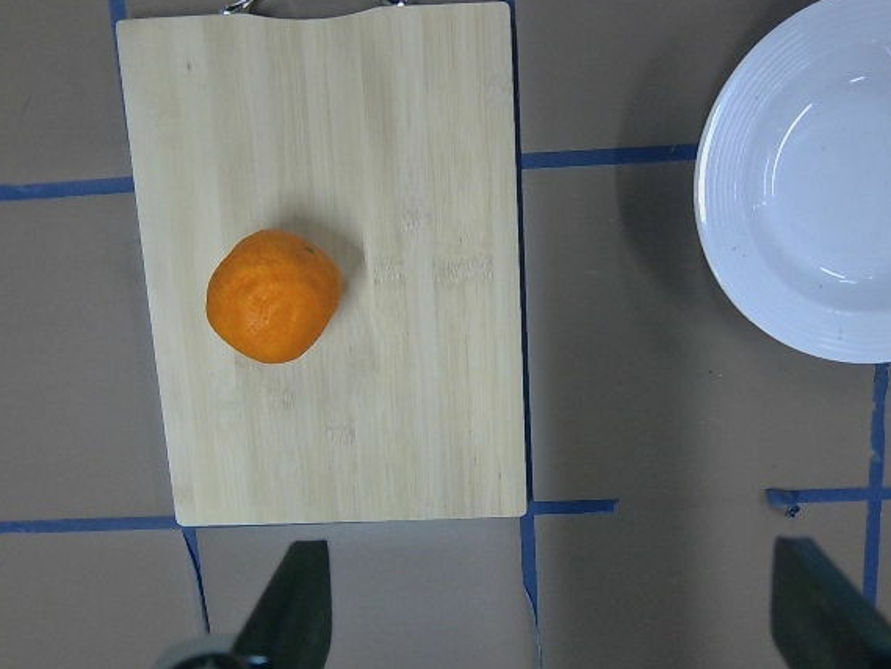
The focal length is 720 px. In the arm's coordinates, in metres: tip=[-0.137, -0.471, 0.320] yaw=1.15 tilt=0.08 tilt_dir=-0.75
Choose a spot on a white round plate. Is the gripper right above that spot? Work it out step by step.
White round plate: pixel (851, 169)
Spot straight below the gripper: (519, 300)
Offset right in the picture ~ 0.210 m
Offset up in the picture ~ 0.081 m
Picture right, in the arm's axes = (cos(yaw), sin(yaw)) = (cos(1.15), sin(1.15)) = (0.408, 0.913)
Picture up, in the arm's axes = (-sin(yaw), cos(yaw)) = (-0.913, 0.408)
Move = offset right * picture right + offset up * picture up = 0.210 * (0.408, 0.913) + 0.081 * (-0.913, 0.408) = (0.012, 0.225) m
Target = tip + move = (-0.137, -0.471) + (0.012, 0.225) = (-0.125, -0.246) m
Distance to move = sqrt(0.012**2 + 0.225**2) = 0.225 m
Lined up (within 0.02 m)? 0.225 >= 0.02, so no
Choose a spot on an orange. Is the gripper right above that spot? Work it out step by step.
Orange: pixel (274, 296)
Spot straight below the gripper: (519, 300)
Offset right in the picture ~ -0.138 m
Offset up in the picture ~ 0.015 m
Picture right, in the arm's axes = (cos(yaw), sin(yaw)) = (cos(1.15), sin(1.15)) = (0.408, 0.913)
Picture up, in the arm's axes = (-sin(yaw), cos(yaw)) = (-0.913, 0.408)
Move = offset right * picture right + offset up * picture up = -0.138 * (0.408, 0.913) + 0.015 * (-0.913, 0.408) = (-0.070, -0.120) m
Target = tip + move = (-0.137, -0.471) + (-0.070, -0.120) = (-0.207, -0.591) m
Distance to move = sqrt((-0.070)**2 + (-0.120)**2) = 0.139 m
Lined up (within 0.02 m)? 0.139 >= 0.02, so no
